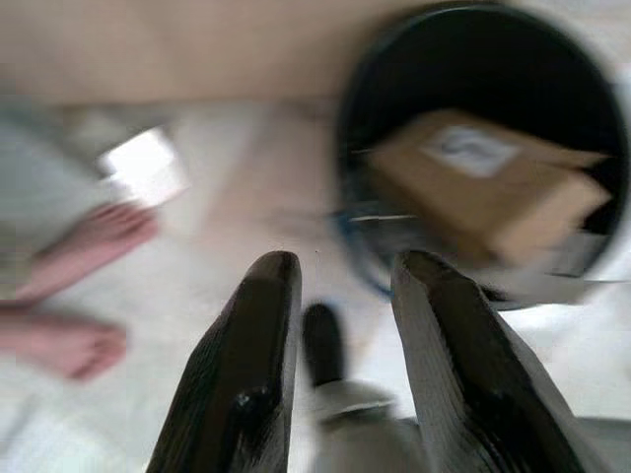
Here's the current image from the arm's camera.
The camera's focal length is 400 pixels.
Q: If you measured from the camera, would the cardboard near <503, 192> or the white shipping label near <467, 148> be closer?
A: The cardboard is nearer the lens.
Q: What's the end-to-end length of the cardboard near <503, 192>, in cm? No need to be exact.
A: Roughly 26 centimeters at its longest.
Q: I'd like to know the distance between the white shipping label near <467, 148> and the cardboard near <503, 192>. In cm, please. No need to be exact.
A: Around 9 centimeters, point to point.
